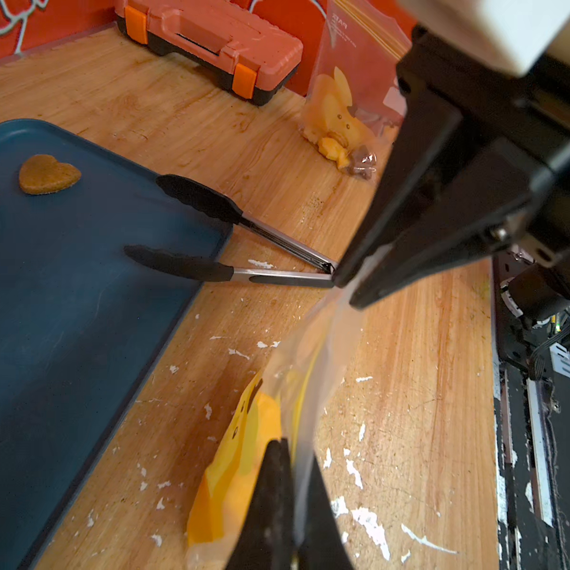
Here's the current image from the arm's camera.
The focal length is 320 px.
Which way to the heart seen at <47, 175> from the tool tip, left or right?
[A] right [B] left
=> B
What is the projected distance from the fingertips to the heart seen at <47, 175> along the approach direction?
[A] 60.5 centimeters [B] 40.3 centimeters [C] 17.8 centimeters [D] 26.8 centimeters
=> D
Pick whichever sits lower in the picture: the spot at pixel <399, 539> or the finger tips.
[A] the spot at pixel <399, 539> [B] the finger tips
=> A
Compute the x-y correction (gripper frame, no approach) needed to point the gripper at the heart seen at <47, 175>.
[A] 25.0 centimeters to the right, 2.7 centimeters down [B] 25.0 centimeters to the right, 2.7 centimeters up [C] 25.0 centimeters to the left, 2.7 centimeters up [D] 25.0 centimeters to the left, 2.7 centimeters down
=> C
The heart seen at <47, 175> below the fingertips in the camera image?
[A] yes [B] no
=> B
